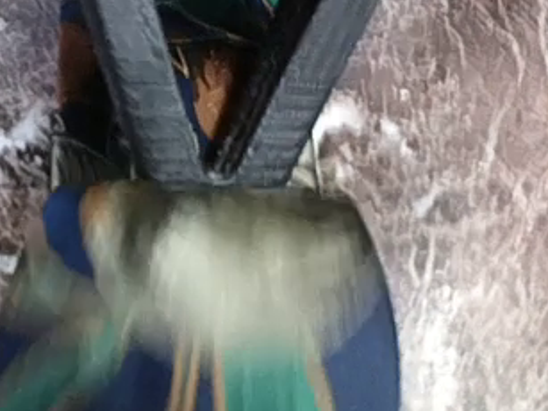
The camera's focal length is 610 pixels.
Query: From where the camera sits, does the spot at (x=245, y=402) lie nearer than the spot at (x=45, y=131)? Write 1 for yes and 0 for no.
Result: 1
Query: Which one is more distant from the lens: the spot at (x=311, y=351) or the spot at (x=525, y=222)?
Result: spot at (x=525, y=222)
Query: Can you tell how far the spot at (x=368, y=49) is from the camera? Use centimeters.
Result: 16.7
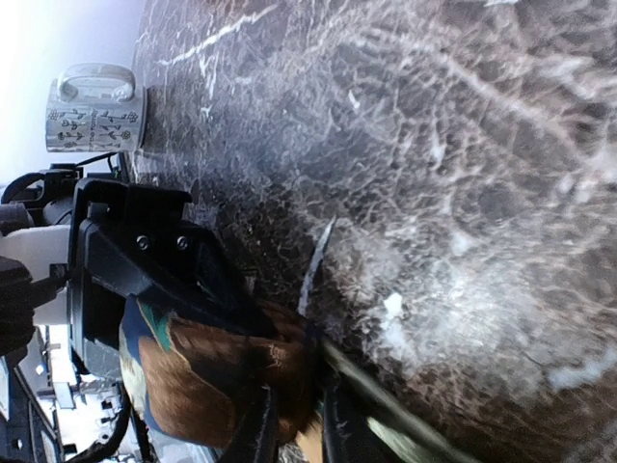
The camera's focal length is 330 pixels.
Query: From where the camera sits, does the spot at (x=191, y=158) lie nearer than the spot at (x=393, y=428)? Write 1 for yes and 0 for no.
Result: 0
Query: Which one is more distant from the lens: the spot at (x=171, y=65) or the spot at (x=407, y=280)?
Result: spot at (x=171, y=65)
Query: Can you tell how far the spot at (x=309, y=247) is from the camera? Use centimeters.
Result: 10.8
